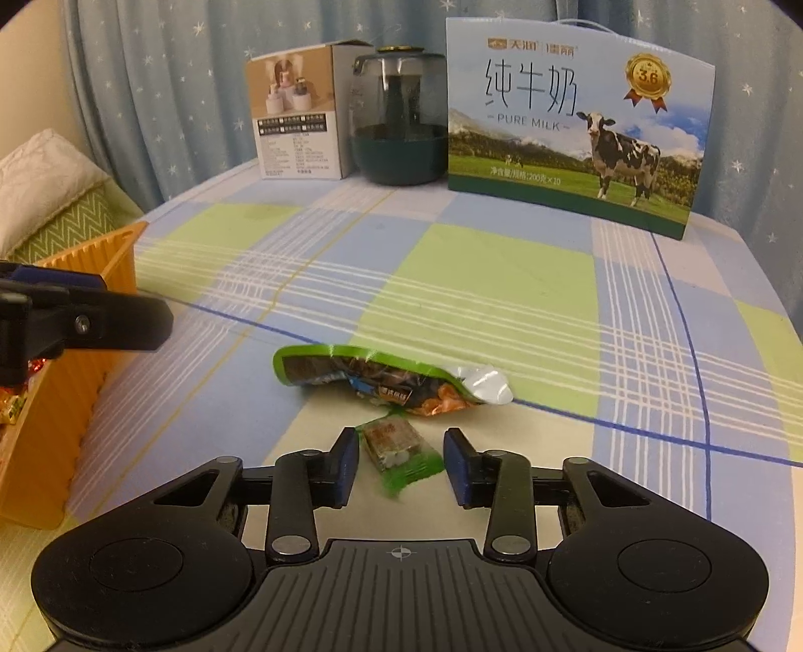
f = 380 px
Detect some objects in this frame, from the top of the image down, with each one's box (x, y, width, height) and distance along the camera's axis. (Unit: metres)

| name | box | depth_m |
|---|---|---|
| brown and white box | [245, 41, 128, 138] | 0.380 |
| dark green blender jar | [350, 46, 98, 140] | 0.349 |
| green snack wrapper | [273, 345, 239, 71] | 0.173 |
| green snack wrapper | [356, 413, 88, 84] | 0.151 |

